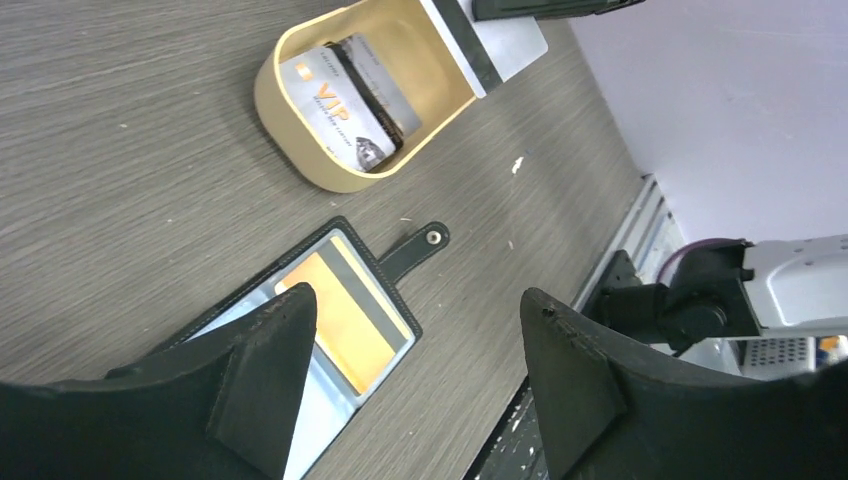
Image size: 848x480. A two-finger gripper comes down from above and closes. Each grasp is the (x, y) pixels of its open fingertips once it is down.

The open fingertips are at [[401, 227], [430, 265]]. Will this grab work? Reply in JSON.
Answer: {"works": true}

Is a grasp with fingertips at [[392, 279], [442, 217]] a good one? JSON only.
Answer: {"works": false, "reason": "slips"}

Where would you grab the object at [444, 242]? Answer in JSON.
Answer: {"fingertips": [[397, 226], [430, 271]]}

